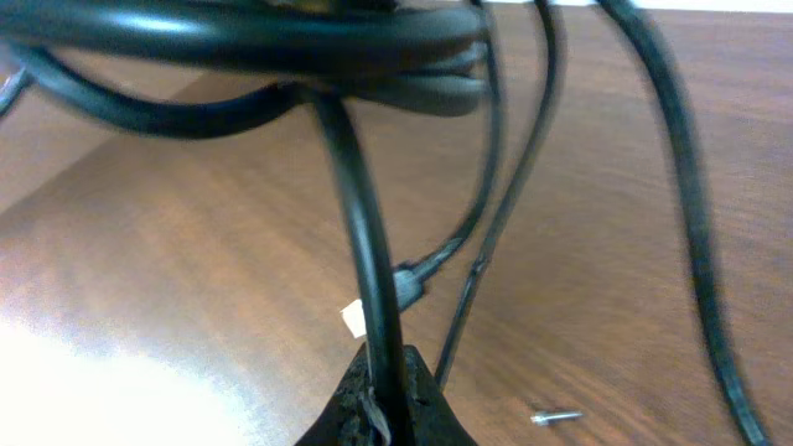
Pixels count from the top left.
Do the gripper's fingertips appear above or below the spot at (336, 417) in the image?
above

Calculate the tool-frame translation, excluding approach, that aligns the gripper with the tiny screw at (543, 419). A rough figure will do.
right 0.08 m; down 0.11 m

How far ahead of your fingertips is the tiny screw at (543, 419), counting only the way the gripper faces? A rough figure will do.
0.08 m

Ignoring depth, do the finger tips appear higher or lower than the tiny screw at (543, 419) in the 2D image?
higher

